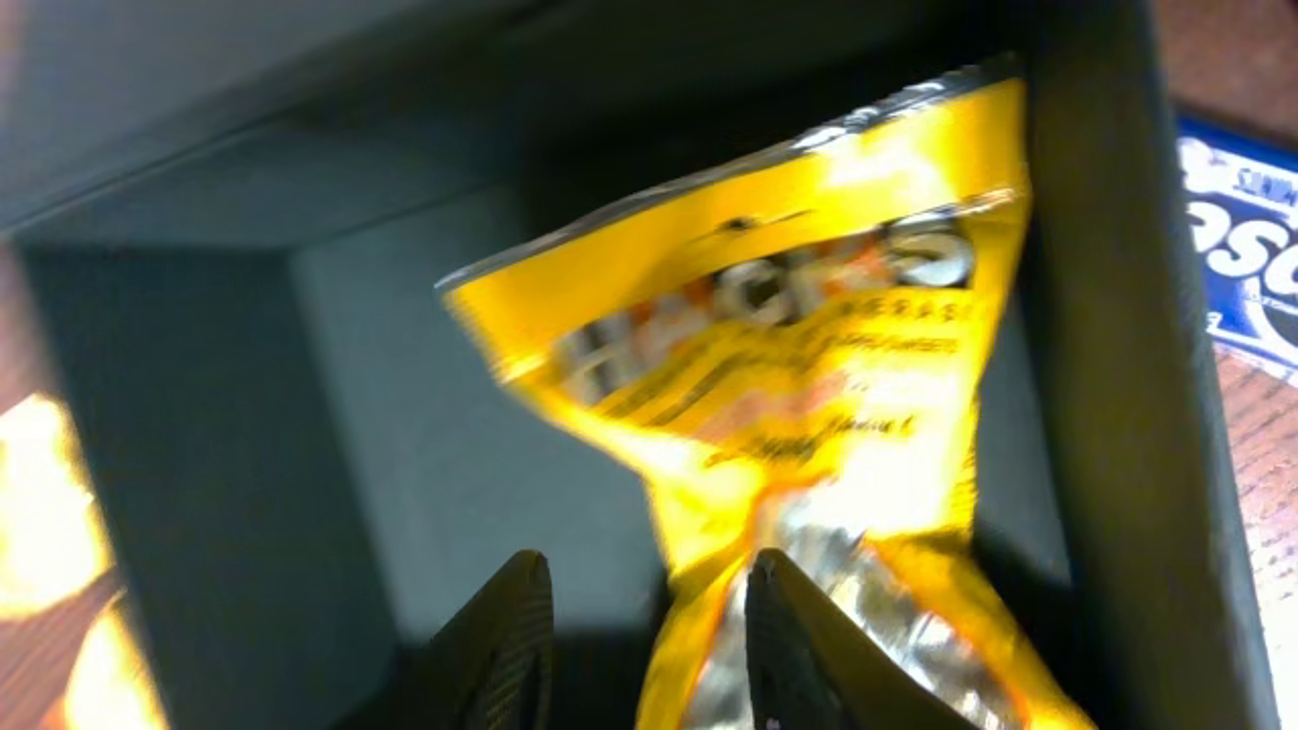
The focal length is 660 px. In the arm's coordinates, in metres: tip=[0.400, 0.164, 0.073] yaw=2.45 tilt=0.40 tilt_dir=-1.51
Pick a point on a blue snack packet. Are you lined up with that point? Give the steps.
Blue snack packet: at (1242, 175)
Where the gripper would land: (707, 494)
Error right in the image: about 0.097 m
Error up in the image: about 0.066 m
Image right, in the arm's axes = (cos(yaw), sin(yaw)) = (cos(2.45), sin(2.45)) = (-0.770, 0.638)
Image up, in the arm's axes = (-sin(yaw), cos(yaw)) = (-0.638, -0.770)
Move = error right * image right + error up * image up = 0.097 * (-0.770, 0.638) + 0.066 * (-0.638, -0.770) = (-0.117, 0.011) m
Goal = tip + move = (0.400, 0.164) + (-0.117, 0.011) = (0.283, 0.175) m
Distance to move = sqrt((-0.117)^2 + 0.011^2) = 0.118 m
Lined up (within 0.02 m)? 0.118 >= 0.02, so no
